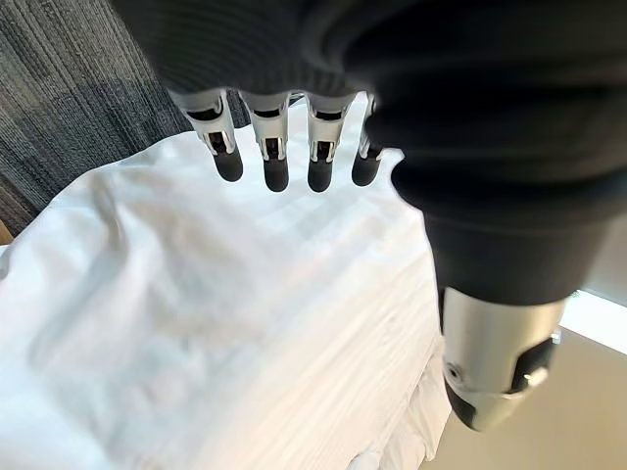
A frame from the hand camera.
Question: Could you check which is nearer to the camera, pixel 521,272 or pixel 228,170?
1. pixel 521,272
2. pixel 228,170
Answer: 1

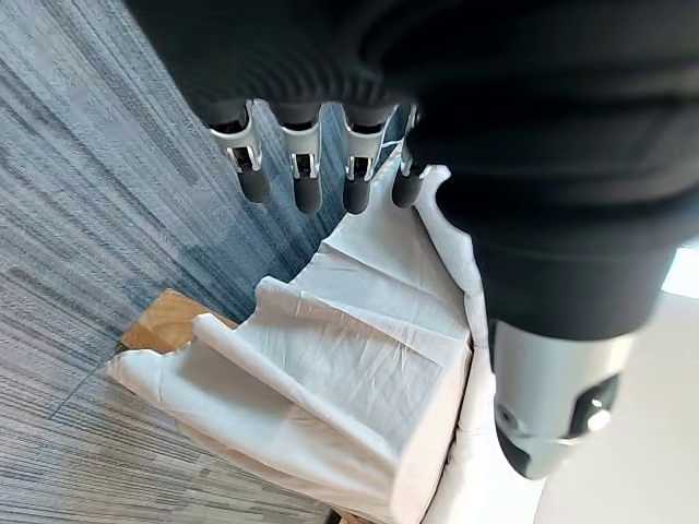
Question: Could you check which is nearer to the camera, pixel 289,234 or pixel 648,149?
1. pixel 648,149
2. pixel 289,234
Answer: 1

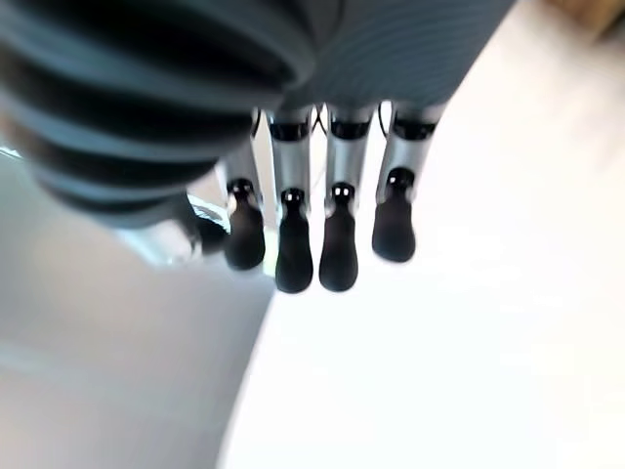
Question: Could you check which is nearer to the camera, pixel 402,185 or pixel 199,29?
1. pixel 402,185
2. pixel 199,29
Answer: 2

